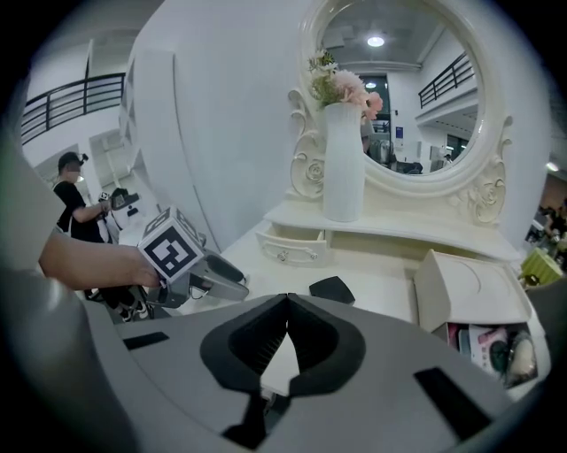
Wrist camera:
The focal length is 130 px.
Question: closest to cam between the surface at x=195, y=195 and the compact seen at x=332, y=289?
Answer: The compact seen at x=332, y=289 is nearer the lens.

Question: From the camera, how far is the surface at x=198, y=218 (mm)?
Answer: That's 808 millimetres.

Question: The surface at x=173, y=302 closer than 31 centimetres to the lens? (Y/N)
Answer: Y.

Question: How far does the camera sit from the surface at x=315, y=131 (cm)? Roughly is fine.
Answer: Around 29 centimetres.

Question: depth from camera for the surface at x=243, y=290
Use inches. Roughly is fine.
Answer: The depth is 9 inches.

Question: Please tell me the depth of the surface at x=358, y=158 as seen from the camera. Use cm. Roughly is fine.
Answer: Depth: 23 centimetres.

